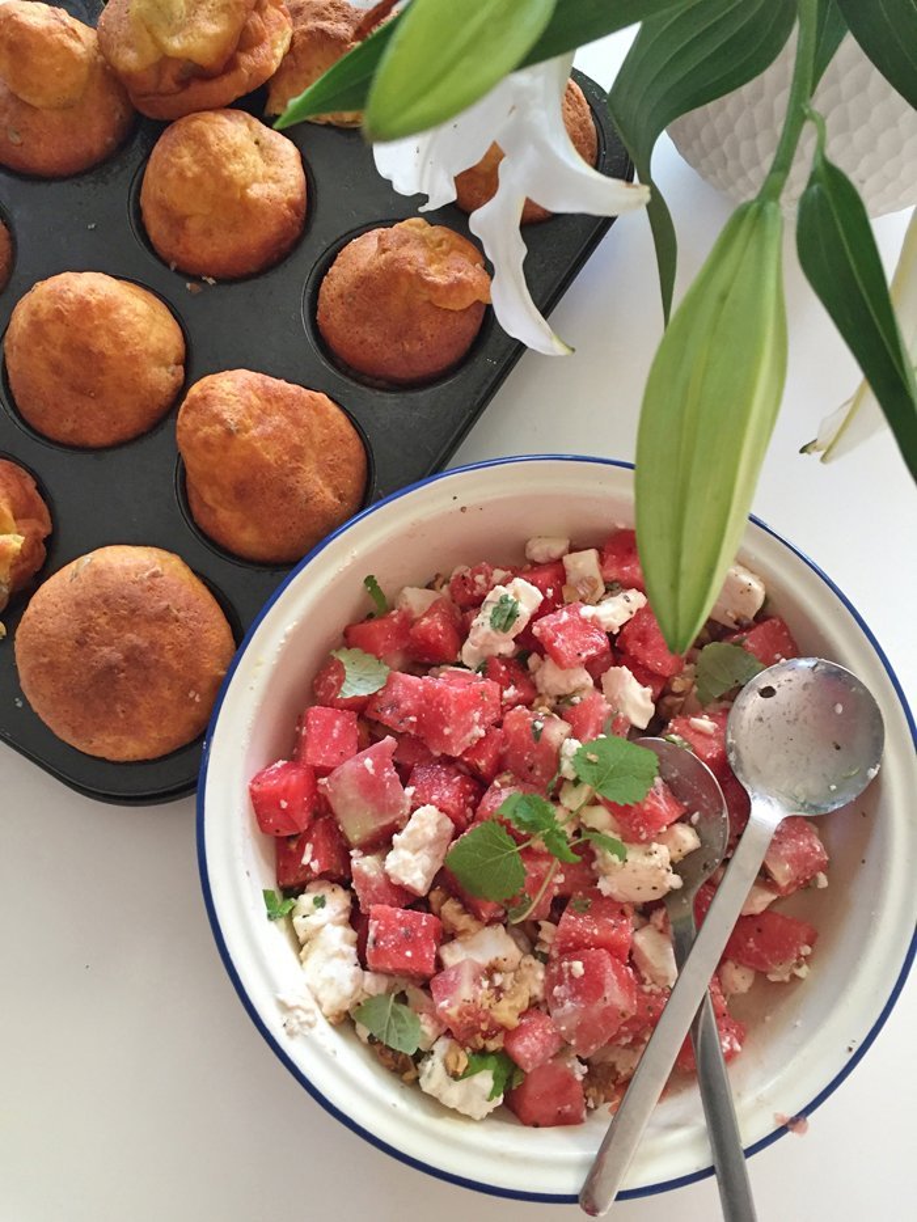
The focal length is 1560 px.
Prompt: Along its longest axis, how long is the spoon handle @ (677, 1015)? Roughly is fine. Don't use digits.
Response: Fourteen centimetres

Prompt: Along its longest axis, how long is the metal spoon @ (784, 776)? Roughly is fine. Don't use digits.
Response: Twenty centimetres

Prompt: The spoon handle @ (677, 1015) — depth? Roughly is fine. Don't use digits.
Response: Forty-nine centimetres

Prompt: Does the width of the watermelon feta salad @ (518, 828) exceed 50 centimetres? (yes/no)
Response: No

